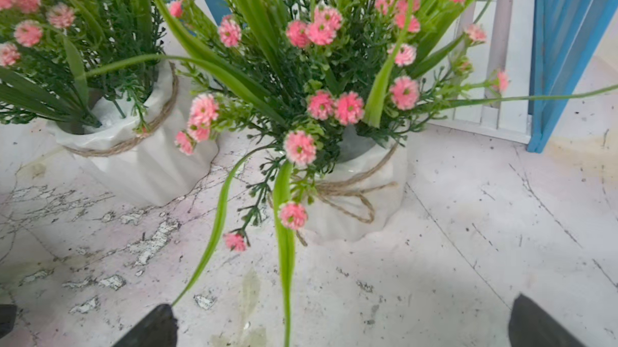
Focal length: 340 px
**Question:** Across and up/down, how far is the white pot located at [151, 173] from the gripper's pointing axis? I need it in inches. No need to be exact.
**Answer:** 5in to the left, then 2in down.

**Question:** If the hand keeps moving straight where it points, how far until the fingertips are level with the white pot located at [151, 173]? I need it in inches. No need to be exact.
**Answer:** 5in.

